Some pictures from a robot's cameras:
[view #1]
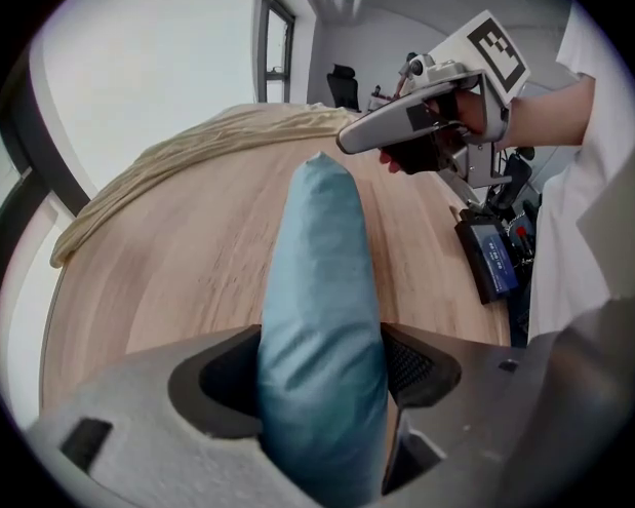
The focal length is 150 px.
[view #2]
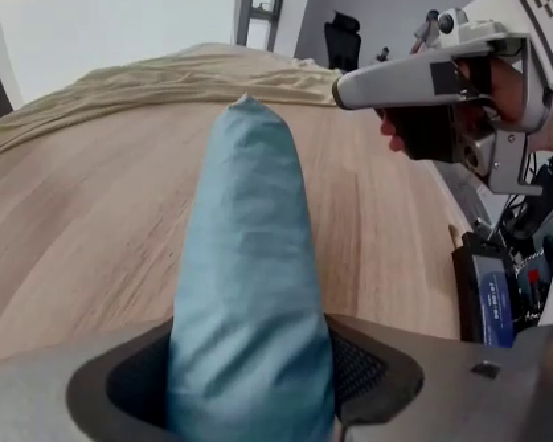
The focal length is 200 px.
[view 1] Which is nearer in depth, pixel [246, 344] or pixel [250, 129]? pixel [246, 344]
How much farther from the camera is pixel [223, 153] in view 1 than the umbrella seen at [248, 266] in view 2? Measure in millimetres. 133
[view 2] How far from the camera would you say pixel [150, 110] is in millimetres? 225
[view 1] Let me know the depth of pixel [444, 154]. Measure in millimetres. 121
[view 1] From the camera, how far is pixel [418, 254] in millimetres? 154
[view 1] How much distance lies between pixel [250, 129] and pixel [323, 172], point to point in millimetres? 310
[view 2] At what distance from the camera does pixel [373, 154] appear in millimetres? 293
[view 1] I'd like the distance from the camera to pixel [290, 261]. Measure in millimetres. 82
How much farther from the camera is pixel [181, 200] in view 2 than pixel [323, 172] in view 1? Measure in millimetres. 52
